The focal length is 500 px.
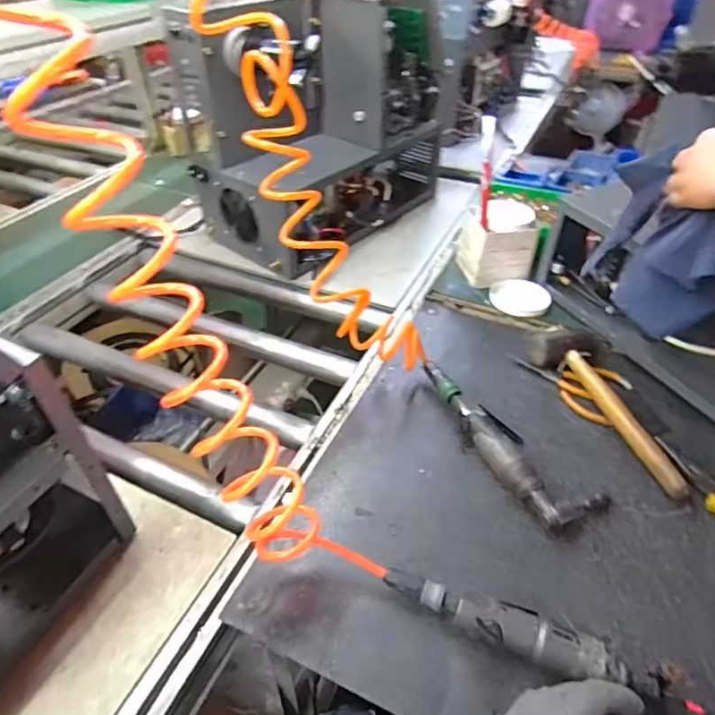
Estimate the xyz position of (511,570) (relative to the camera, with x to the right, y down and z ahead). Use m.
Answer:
(0.170, 0.236, 0.555)

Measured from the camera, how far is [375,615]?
0.51m

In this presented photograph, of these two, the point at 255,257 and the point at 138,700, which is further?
the point at 255,257

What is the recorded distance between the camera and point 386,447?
68.3cm

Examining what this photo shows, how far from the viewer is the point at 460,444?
680 millimetres

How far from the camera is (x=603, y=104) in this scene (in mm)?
2192

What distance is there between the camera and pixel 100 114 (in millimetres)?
1876

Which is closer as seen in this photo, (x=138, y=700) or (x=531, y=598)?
(x=138, y=700)

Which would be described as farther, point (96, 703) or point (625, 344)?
point (625, 344)

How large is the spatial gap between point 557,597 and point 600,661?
88 millimetres

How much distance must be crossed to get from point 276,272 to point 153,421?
834 mm

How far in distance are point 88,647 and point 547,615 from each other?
18.63 inches

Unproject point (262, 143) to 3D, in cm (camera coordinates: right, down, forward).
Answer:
(-11.0, -24.6, 58.0)

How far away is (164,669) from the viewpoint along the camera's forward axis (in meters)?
0.49

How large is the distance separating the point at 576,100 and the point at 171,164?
5.121 ft

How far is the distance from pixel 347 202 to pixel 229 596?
904 mm

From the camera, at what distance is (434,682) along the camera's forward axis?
1.546 ft

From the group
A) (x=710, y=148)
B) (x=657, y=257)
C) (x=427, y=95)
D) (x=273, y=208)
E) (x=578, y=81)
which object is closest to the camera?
(x=710, y=148)

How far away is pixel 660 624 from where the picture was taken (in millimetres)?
511

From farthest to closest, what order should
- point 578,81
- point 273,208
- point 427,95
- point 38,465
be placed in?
point 578,81
point 427,95
point 273,208
point 38,465

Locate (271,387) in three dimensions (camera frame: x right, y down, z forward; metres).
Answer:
(-0.190, 0.066, 1.105)

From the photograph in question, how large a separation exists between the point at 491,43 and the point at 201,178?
116.0 centimetres

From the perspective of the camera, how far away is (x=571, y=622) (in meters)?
0.51
